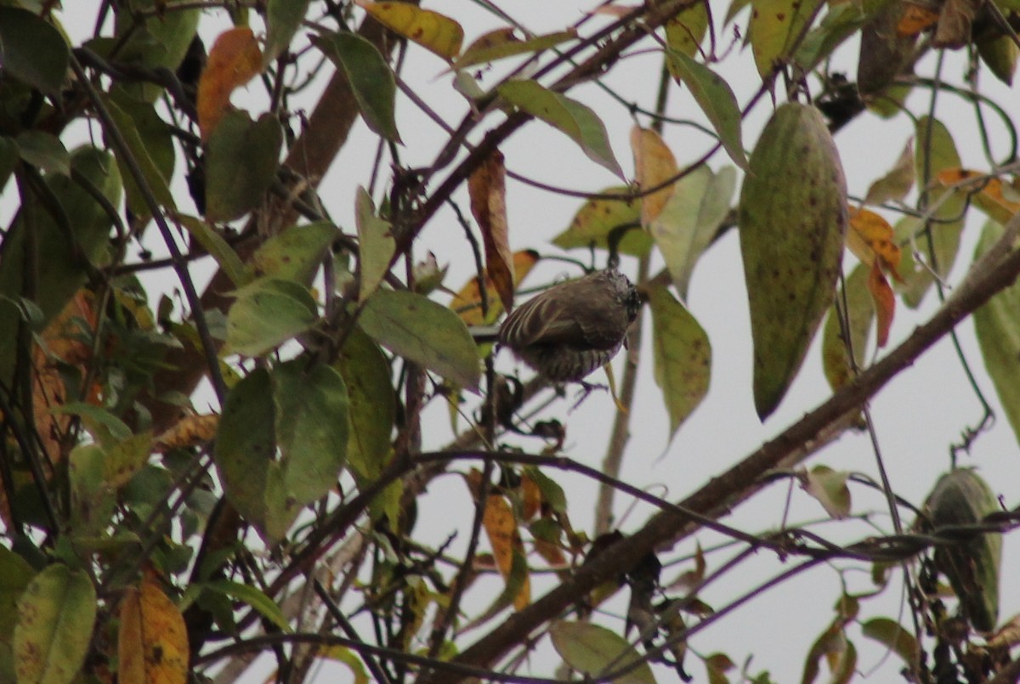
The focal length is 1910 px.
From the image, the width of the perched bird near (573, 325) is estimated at 2.0 in.
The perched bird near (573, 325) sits 40.7 in from the camera.
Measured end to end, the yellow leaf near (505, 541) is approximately 2.2 in.
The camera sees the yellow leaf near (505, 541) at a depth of 36.0 in.
